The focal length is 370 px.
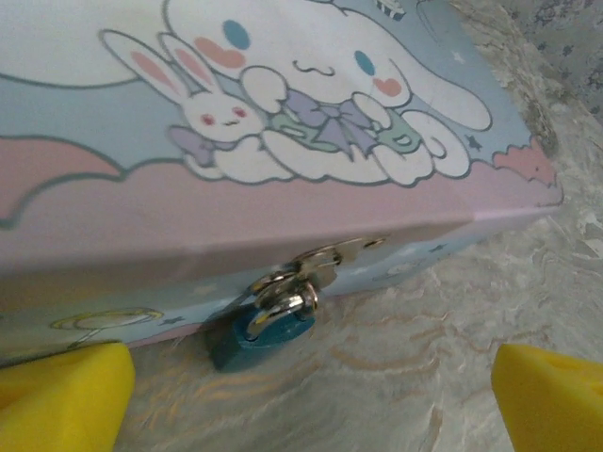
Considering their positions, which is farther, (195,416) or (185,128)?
(195,416)

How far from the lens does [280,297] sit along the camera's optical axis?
90 millimetres

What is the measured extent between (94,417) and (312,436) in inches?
2.63

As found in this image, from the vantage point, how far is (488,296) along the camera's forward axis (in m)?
0.192

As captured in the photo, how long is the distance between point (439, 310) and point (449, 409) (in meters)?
0.042

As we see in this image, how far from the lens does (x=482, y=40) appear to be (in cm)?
38.6

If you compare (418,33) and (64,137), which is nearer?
(64,137)

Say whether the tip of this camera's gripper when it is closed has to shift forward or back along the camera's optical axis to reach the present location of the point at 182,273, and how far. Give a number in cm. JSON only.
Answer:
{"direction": "back", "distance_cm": 3.4}

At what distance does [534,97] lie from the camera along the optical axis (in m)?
0.377

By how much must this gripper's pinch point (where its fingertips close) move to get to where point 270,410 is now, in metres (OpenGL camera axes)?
(-0.012, -0.023, -0.023)

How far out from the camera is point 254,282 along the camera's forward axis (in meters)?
0.080

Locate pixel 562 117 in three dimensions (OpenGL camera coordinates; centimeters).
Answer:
(27.2, 11.6, -38.8)

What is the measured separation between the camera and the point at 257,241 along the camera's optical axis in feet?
0.186

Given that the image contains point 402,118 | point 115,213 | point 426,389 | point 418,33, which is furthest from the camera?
point 426,389

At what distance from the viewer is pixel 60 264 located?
43mm

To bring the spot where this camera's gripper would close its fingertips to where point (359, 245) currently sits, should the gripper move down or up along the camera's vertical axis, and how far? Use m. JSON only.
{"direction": "up", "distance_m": 0.031}

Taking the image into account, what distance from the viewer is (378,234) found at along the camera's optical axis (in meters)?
0.074

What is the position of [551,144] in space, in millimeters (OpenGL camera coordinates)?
(226, 76, -337)

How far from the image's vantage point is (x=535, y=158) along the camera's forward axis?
0.116 metres

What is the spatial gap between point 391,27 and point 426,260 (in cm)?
7.3

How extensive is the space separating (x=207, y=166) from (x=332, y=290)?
0.080 metres

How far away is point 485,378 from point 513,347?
9.4 centimetres

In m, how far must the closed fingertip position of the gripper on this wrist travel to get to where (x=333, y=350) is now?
0.045

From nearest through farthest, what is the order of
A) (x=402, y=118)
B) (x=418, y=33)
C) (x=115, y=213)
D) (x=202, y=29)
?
1. (x=115, y=213)
2. (x=202, y=29)
3. (x=402, y=118)
4. (x=418, y=33)

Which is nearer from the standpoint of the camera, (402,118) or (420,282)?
(402,118)

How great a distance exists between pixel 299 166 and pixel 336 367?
0.092 meters

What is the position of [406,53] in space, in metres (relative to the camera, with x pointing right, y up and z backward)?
(0.029, 0.050, -0.105)
